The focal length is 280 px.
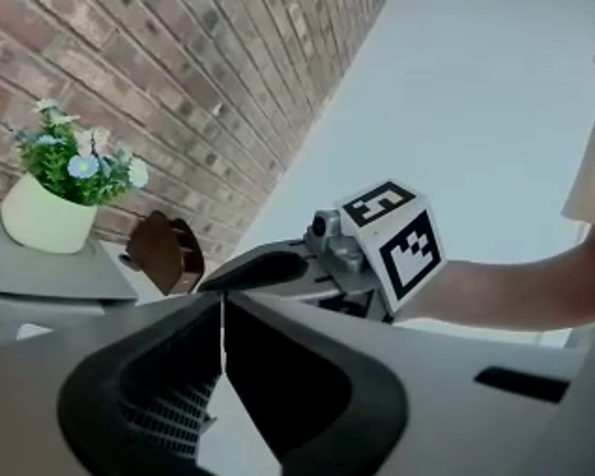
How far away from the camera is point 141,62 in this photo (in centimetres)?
37.1

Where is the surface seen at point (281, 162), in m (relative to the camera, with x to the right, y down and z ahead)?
(-0.053, -0.280, 1.038)

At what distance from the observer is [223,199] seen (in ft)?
2.785

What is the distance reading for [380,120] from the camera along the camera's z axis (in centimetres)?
106.7

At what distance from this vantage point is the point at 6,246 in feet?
0.740

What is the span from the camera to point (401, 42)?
42.42 inches

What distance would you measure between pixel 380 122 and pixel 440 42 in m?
0.498

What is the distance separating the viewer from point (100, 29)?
0.276 metres

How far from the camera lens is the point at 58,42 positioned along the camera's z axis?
238 millimetres

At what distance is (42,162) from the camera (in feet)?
0.786

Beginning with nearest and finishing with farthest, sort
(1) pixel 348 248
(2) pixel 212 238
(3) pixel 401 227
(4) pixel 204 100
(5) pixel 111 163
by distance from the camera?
(3) pixel 401 227
(1) pixel 348 248
(5) pixel 111 163
(4) pixel 204 100
(2) pixel 212 238

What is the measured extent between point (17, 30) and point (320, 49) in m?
0.888

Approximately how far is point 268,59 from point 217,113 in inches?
8.47

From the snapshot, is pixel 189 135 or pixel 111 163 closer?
pixel 111 163

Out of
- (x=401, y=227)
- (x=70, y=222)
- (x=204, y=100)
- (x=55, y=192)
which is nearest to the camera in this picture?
(x=401, y=227)

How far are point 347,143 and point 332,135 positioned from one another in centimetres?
6.8

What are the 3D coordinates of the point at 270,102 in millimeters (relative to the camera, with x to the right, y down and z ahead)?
(-67, -395, 766)

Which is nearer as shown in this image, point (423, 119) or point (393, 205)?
point (393, 205)

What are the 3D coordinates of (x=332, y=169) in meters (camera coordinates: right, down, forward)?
(0.138, -0.256, 1.085)

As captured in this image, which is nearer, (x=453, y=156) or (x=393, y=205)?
(x=393, y=205)

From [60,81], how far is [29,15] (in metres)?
0.111

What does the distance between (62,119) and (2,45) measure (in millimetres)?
149

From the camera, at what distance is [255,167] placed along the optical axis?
0.902 meters
